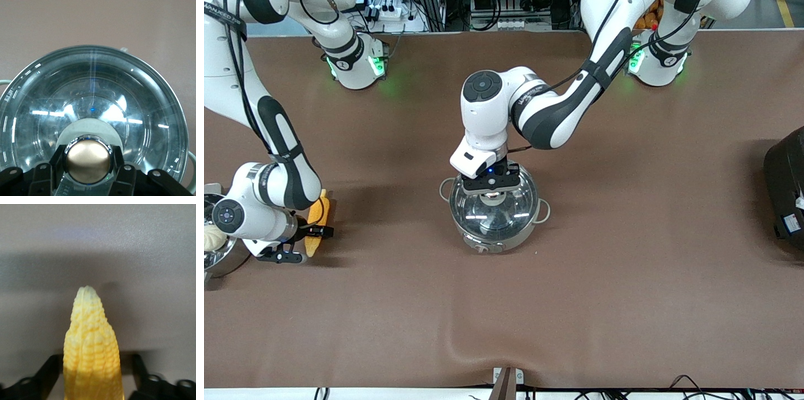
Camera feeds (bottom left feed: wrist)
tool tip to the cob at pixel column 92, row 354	67 millimeters
